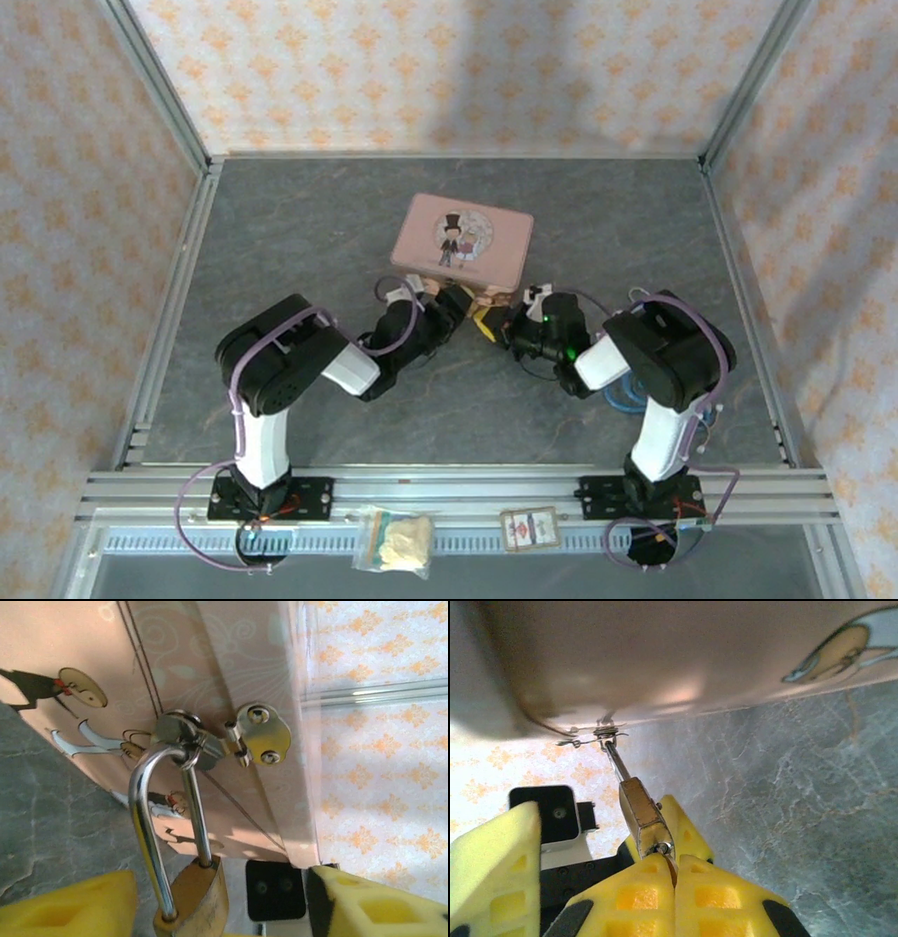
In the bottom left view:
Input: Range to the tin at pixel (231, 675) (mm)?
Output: 64mm
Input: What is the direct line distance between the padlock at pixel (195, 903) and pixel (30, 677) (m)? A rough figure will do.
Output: 0.08m
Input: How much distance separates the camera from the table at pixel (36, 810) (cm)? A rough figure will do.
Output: 10cm
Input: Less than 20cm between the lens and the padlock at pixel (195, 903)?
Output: Yes
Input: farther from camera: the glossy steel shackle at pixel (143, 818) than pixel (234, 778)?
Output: No
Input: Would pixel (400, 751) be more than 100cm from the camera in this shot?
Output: No
